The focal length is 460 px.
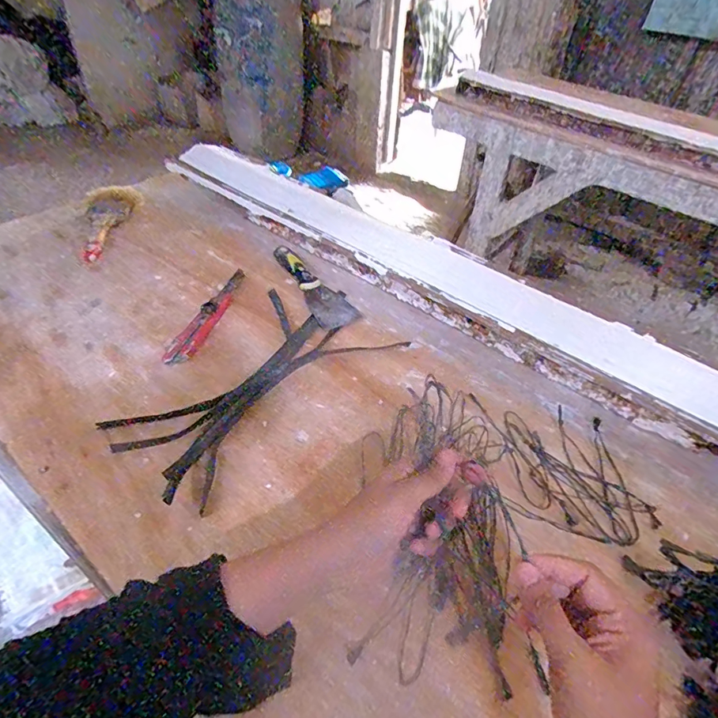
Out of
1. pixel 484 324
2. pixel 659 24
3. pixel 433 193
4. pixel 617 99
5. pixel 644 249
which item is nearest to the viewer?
pixel 484 324

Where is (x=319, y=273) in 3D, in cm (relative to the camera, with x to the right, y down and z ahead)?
(-5.7, -12.4, 66.9)

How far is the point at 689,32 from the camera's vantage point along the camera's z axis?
5.382ft

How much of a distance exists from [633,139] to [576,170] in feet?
0.462

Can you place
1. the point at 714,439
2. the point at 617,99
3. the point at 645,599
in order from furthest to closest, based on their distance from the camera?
1. the point at 617,99
2. the point at 714,439
3. the point at 645,599

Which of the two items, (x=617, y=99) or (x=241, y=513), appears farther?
(x=617, y=99)

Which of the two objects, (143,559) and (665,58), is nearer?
(143,559)

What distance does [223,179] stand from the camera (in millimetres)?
768

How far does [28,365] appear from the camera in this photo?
1.677ft

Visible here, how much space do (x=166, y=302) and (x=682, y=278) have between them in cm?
224.8

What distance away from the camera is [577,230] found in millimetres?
2192

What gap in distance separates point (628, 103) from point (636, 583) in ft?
7.027

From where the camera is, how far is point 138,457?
0.437m

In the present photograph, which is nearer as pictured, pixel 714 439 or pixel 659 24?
pixel 714 439

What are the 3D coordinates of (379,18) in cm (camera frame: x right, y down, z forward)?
(10.4, -169.4, 228.0)

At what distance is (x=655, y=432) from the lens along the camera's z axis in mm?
496

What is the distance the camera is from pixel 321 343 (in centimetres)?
57.1

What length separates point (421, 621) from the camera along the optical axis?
1.160 ft

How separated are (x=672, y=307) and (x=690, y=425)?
1949mm

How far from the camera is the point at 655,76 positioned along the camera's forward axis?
178.9cm

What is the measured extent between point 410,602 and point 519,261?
6.641ft

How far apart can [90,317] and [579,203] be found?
2.216 meters

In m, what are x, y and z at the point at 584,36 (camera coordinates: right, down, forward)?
(0.864, -1.233, 1.753)
